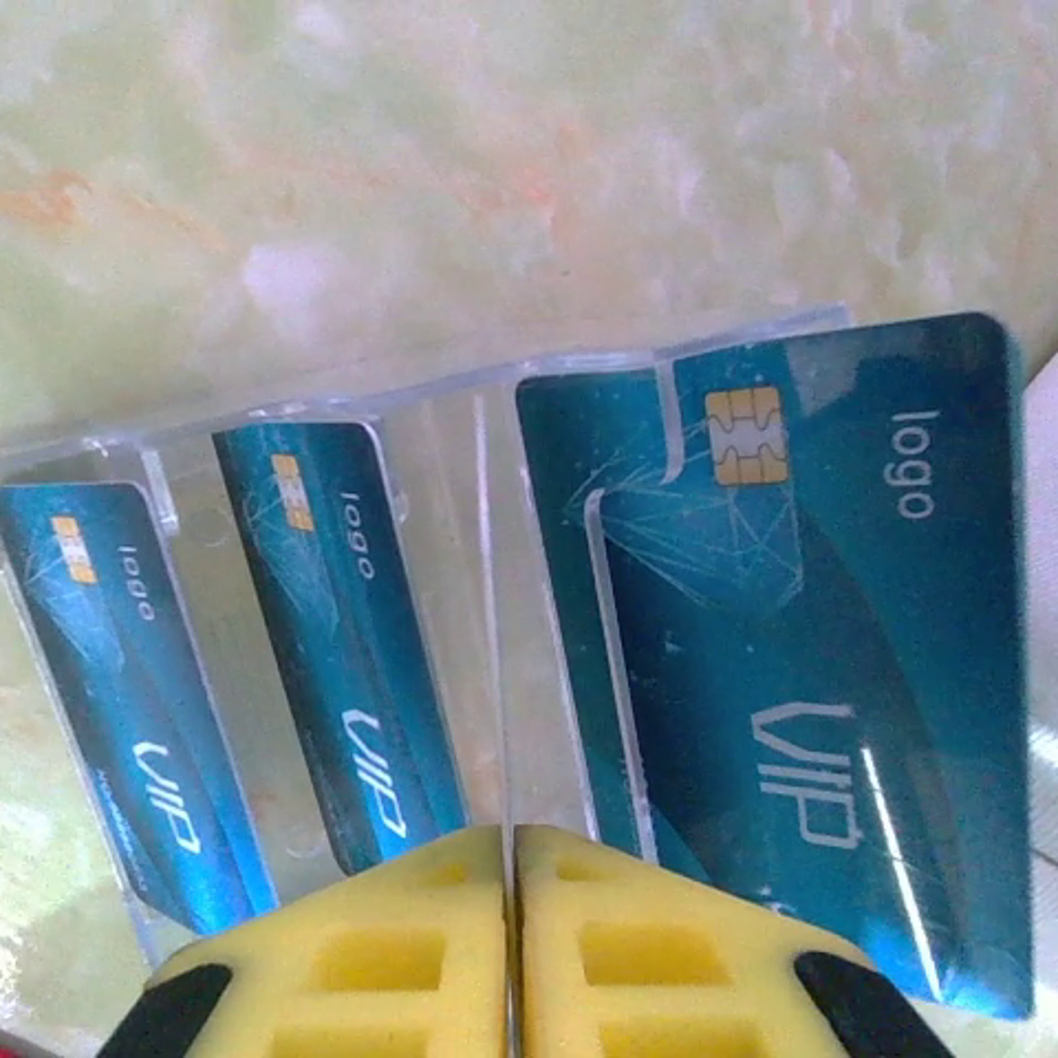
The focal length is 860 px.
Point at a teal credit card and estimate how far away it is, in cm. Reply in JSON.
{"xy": [781, 527], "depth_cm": 9.2}
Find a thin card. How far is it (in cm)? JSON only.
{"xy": [80, 541], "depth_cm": 12.8}
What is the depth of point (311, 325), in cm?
16.5
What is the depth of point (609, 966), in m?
0.072
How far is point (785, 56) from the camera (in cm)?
19.3
